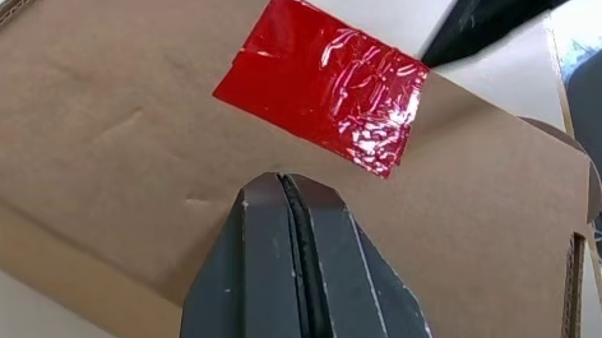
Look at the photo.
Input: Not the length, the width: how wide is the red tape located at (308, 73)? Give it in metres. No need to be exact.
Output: 0.05 metres
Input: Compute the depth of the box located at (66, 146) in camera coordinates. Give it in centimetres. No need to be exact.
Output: 10 centimetres
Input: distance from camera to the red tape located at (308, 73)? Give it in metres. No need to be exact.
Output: 0.12 metres
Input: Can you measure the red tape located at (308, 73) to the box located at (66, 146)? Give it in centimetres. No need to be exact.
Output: 6 centimetres
